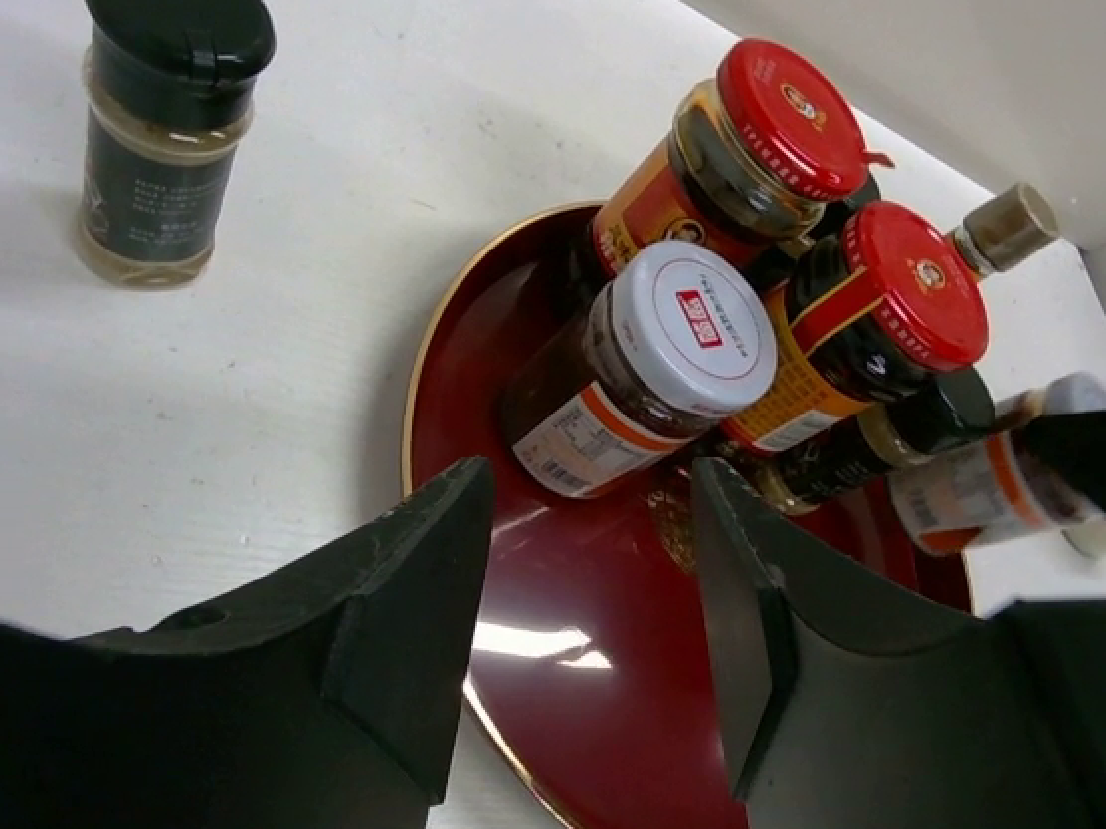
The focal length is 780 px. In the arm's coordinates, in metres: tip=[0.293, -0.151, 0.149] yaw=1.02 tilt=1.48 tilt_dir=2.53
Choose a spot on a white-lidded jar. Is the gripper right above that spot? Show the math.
White-lidded jar: at (671, 352)
Where the gripper would land: (357, 638)
Error right in the picture ≈ 0.050 m
Error up in the picture ≈ 0.071 m
Picture right, in the arm's axes = (cos(yaw), sin(yaw)) = (cos(1.02), sin(1.02)) = (0.523, 0.852)
Picture up, in the arm's axes = (-sin(yaw), cos(yaw)) = (-0.852, 0.523)
Move = error right × picture right + error up × picture up = 0.050 × (0.523, 0.852) + 0.071 × (-0.852, 0.523) = (-0.034, 0.080) m
Goal = tip + move = (0.293, -0.151) + (-0.034, 0.080) = (0.259, -0.071) m
Distance to move = √((-0.034)² + 0.080²) = 0.087 m
Lined up (within 0.02 m)? 0.087 ≥ 0.02, so no
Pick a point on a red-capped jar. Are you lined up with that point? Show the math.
Red-capped jar: at (878, 313)
Where the gripper would land: (357, 638)
Error right in the picture ≈ 0.108 m
Error up in the picture ≈ 0.088 m
Picture right, in the arm's axes = (cos(yaw), sin(yaw)) = (cos(1.02), sin(1.02)) = (0.523, 0.852)
Picture up, in the arm's axes = (-sin(yaw), cos(yaw)) = (-0.852, 0.523)
Move = error right × picture right + error up × picture up = 0.108 × (0.523, 0.852) + 0.088 × (-0.852, 0.523) = (-0.018, 0.138) m
Goal = tip + move = (0.293, -0.151) + (-0.018, 0.138) = (0.275, -0.013) m
Distance to move = √((-0.018)² + 0.138²) = 0.139 m
Lined up (within 0.02 m)? 0.139 ≥ 0.02, so no
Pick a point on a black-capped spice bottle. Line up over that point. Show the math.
Black-capped spice bottle: at (184, 34)
Where the gripper would land: (357, 638)
Error right in the picture ≈ -0.096 m
Error up in the picture ≈ 0.101 m
Picture right, in the arm's axes = (cos(yaw), sin(yaw)) = (cos(1.02), sin(1.02)) = (0.523, 0.852)
Picture up, in the arm's axes = (-sin(yaw), cos(yaw)) = (-0.852, 0.523)
Move = error right × picture right + error up × picture up = -0.096 × (0.523, 0.852) + 0.101 × (-0.852, 0.523) = (-0.136, -0.029) m
Goal = tip + move = (0.293, -0.151) + (-0.136, -0.029) = (0.157, -0.180) m
Distance to move = √((-0.136)² + (-0.029)²) = 0.139 m
Lined up already (within 0.02 m)? 0.139 ≥ 0.02, so no
